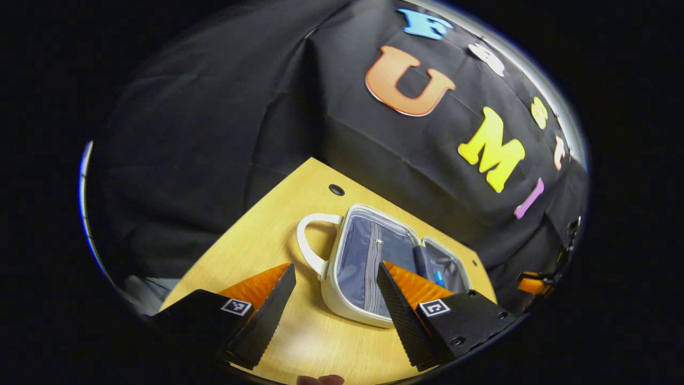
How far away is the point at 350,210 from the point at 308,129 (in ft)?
1.226

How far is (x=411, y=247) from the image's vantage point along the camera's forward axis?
336mm

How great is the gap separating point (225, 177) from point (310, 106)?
40.1 cm

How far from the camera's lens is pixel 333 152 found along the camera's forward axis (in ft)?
1.822

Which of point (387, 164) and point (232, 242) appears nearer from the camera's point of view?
point (232, 242)

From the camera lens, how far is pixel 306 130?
0.519 meters

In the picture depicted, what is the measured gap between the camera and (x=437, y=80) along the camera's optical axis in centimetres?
37.7

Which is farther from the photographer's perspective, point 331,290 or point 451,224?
point 451,224

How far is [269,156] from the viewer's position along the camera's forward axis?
21.98 inches

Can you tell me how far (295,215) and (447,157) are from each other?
541mm

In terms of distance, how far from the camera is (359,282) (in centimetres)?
20.6

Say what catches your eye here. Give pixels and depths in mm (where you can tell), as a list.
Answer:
- blue bottle (438, 278)
- white handle (303, 247): 203 mm
- suitcase (335, 299): 159 mm

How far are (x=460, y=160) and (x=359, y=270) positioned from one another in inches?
22.36

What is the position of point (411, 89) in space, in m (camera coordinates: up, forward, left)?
(0.386, 0.415, -0.230)

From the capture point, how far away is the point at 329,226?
32.5cm

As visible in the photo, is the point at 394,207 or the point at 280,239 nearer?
the point at 280,239

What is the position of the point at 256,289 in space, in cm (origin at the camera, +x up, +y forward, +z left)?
(-7.2, 8.7, 5.7)

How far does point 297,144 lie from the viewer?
547 millimetres
